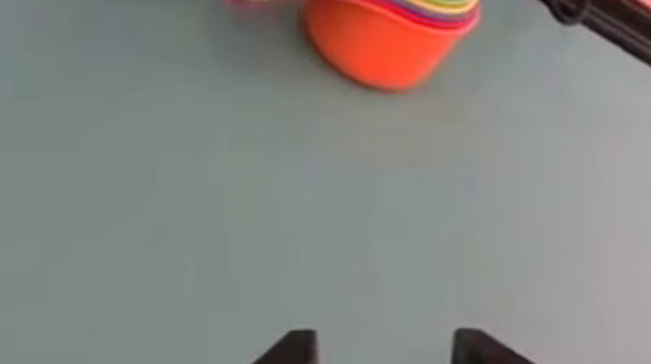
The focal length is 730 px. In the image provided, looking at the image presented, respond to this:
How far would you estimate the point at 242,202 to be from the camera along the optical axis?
0.317 metres

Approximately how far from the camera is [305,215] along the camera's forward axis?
328mm

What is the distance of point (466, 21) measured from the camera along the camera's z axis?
0.375m

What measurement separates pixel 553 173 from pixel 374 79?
0.404 ft

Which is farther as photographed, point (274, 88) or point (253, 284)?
point (274, 88)

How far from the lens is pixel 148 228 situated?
0.289 metres

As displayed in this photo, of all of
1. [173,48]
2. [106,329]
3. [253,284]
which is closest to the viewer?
[106,329]

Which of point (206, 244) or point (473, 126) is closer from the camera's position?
point (206, 244)

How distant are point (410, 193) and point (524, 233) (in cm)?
7.0

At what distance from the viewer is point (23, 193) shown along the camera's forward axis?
274mm

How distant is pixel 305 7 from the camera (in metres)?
0.396

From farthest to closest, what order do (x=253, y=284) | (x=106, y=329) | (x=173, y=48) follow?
(x=173, y=48) → (x=253, y=284) → (x=106, y=329)

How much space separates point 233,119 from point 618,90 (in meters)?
0.304

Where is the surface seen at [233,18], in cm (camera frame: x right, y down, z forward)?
(-4.7, -8.3, 38.5)

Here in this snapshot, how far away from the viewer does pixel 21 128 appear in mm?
291

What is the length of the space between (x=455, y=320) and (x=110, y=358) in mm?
156

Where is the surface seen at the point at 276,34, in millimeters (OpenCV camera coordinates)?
(-26, -77, 392)

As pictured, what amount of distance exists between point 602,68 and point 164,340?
391 millimetres

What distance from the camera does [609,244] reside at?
0.414 m

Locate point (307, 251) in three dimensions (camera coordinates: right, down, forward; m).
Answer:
(-0.008, 0.030, 0.316)

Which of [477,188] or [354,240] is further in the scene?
[477,188]

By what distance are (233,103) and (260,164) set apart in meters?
0.035

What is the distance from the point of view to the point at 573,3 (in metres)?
0.519
